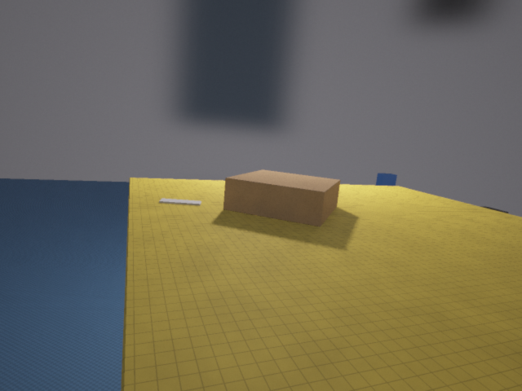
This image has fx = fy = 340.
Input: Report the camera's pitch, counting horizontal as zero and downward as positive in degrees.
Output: 11
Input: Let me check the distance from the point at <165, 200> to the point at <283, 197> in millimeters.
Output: 263
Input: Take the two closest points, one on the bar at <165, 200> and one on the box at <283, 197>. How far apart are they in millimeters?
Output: 56
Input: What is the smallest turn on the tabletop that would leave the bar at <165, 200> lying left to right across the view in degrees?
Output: 5
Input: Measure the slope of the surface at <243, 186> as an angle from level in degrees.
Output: 90
